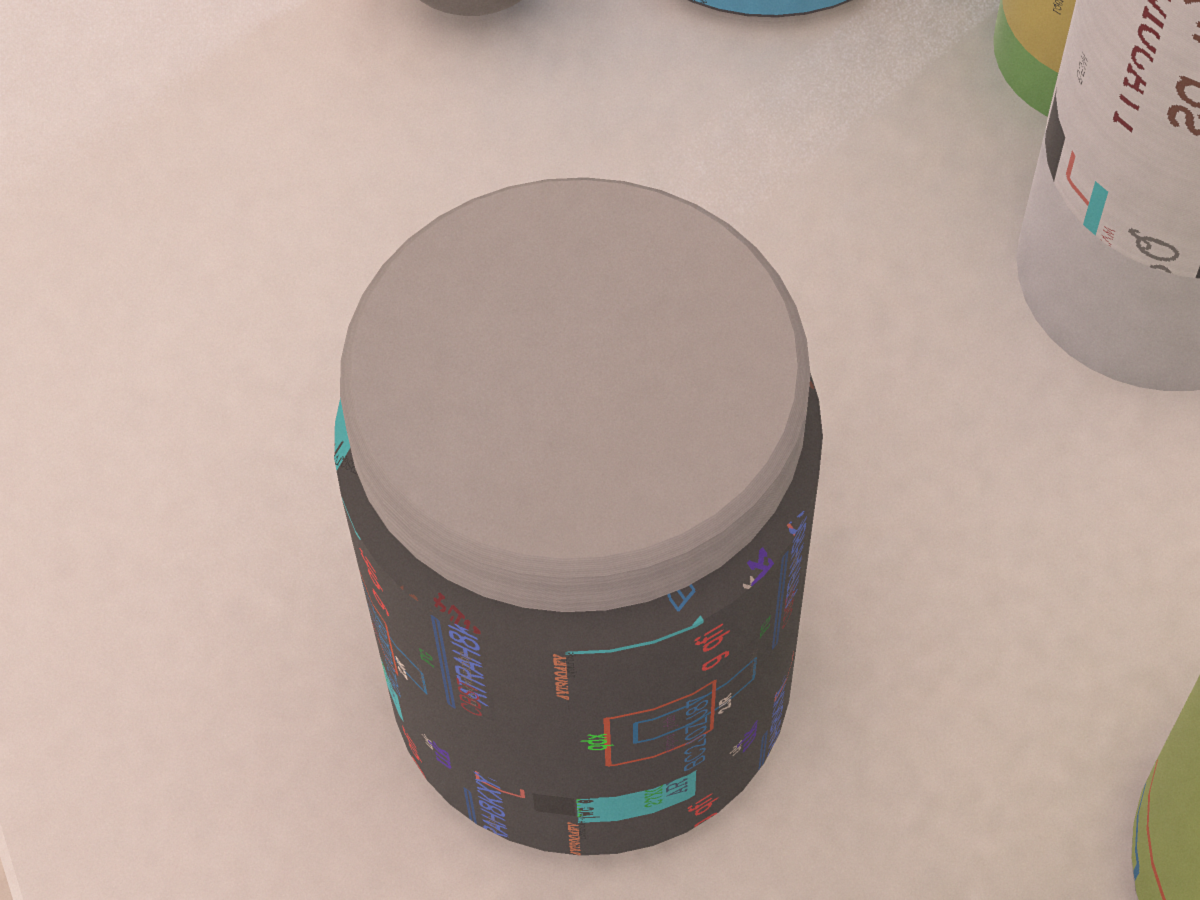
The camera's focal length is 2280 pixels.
Query: How far into the scene is the jar at <581, 507>, counting from the camera?
Result: approx. 32.1 cm
Query: Tell me the distance from the viewpoint to the spot at pixel <302, 752>.
Result: approx. 42.4 cm
Query: depth from camera for the spot at pixel <693, 624>
Result: approx. 33.3 cm
Query: Looking at this photo, what's the depth of the spot at pixel <412, 158>?
Result: approx. 49.2 cm
Query: So how far away from us is the spot at pixel <21, 115> in this picture?
Result: approx. 50.0 cm
Query: please estimate depth for the spot at pixel <1068, 69>
Result: approx. 41.7 cm
Query: Compute the depth of the spot at pixel <1153, 840> in camera coordinates.
Result: approx. 38.8 cm
